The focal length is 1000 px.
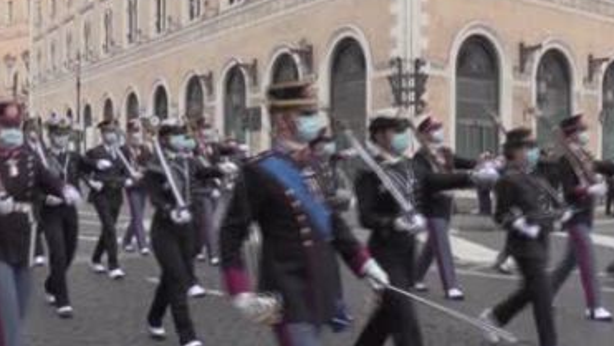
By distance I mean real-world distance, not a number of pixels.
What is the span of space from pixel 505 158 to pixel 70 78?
1883 inches

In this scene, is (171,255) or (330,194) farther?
(171,255)

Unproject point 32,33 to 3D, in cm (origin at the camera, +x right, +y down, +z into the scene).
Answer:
(-1693, -857, 6217)

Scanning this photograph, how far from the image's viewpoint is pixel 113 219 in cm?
1271

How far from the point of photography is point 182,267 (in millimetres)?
7698

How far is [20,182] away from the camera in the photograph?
6719mm

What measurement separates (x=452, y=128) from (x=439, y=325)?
19642mm

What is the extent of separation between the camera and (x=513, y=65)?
29390 mm

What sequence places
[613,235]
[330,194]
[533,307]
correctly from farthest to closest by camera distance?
[613,235] > [533,307] > [330,194]

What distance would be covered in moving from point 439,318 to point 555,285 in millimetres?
1079

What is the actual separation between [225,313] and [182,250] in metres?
1.71

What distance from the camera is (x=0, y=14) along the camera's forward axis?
242 ft

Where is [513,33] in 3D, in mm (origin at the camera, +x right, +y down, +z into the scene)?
(6159, -4135, 29583)

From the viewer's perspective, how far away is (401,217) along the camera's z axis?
6.51 metres

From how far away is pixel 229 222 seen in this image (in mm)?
4535

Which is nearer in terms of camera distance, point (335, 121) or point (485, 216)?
point (335, 121)

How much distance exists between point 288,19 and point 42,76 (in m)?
30.9

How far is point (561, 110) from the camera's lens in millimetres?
31482

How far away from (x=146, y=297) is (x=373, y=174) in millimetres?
4479

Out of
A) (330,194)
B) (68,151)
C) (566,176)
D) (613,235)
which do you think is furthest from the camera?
(613,235)

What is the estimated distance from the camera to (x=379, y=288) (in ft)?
16.9

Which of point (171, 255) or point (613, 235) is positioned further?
point (613, 235)

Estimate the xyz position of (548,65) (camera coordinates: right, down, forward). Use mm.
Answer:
(7583, -3374, 31137)
